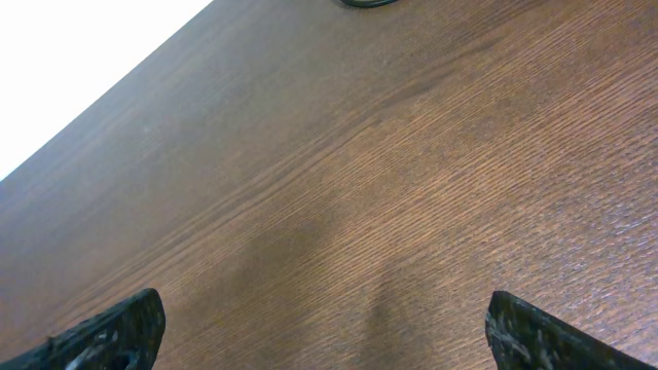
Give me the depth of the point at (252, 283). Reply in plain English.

The point at (252, 283) lies at roughly 0.24 metres from the camera.

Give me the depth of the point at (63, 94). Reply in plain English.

The point at (63, 94) lies at roughly 0.54 metres from the camera.

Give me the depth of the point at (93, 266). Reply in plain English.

The point at (93, 266) lies at roughly 0.34 metres from the camera.

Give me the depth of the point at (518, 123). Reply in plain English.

The point at (518, 123) lies at roughly 0.20 metres from the camera.

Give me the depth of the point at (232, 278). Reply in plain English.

The point at (232, 278) lies at roughly 0.25 metres from the camera.

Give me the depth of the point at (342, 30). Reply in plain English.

The point at (342, 30) lies at roughly 0.32 metres from the camera.

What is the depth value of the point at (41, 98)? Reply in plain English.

The point at (41, 98) sits 0.54 metres from the camera.

